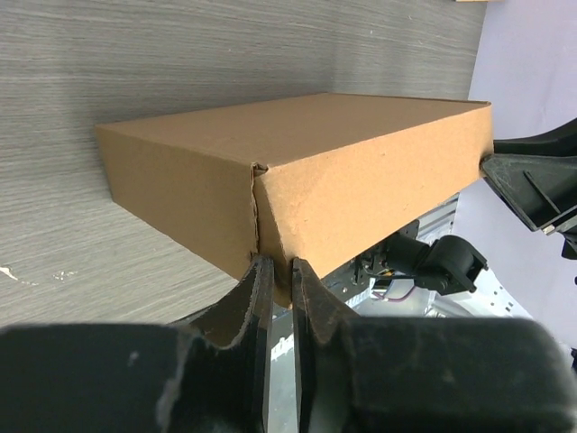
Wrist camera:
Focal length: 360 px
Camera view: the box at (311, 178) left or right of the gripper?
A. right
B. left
A
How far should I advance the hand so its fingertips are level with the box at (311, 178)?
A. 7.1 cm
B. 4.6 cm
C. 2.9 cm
C
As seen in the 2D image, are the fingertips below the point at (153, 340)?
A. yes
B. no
B
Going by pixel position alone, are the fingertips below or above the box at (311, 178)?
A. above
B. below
B
